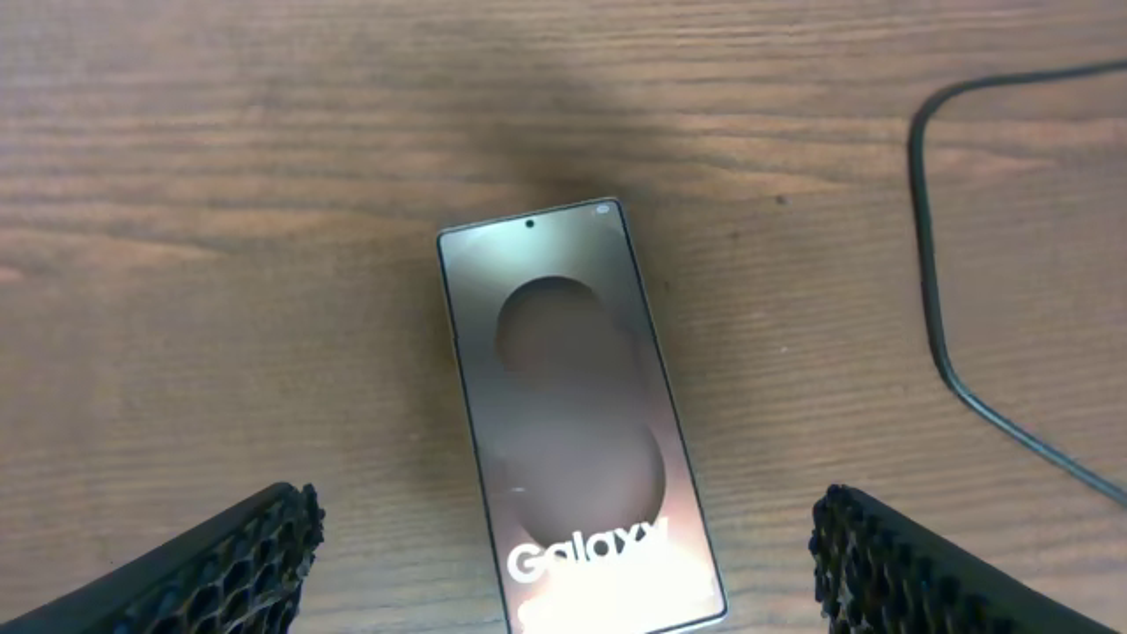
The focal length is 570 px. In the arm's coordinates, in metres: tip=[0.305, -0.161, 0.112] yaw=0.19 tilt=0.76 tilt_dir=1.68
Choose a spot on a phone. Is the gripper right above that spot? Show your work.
Phone: pixel (604, 557)
Where the gripper would land: (540, 507)
Offset right in the image ~ 0.022 m
Offset up in the image ~ -0.017 m
Image right, in the arm's axes = (cos(yaw), sin(yaw)) = (cos(0.19), sin(0.19)) = (0.982, 0.189)
Image up, in the arm's axes = (-sin(yaw), cos(yaw)) = (-0.189, 0.982)
Move = offset right * image right + offset up * image up = 0.022 * (0.982, 0.189) + (-0.017) * (-0.189, 0.982) = (0.025, -0.013) m
New position = tip + move = (0.305, -0.161) + (0.025, -0.013) = (0.330, -0.174) m
Length of the move = sqrt(0.025**2 + (-0.013)**2) = 0.028 m
Lined up (within 0.02 m)? 0.028 >= 0.02, so no
